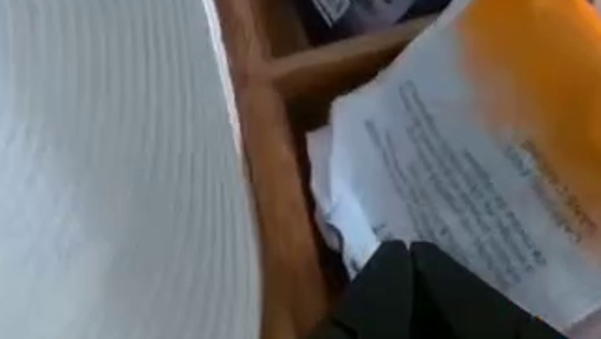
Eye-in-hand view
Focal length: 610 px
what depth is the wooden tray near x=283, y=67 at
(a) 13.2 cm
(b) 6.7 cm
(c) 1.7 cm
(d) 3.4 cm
a
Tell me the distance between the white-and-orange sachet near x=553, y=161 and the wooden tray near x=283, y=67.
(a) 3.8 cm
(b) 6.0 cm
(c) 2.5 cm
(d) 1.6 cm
b
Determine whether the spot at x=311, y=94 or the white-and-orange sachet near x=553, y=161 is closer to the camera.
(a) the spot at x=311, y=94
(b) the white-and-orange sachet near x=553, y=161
b
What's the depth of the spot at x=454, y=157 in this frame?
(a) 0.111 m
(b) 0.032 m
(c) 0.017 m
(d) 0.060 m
a
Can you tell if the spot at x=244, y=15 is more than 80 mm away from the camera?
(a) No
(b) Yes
b
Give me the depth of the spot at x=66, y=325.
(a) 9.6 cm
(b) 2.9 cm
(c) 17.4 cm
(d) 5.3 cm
c
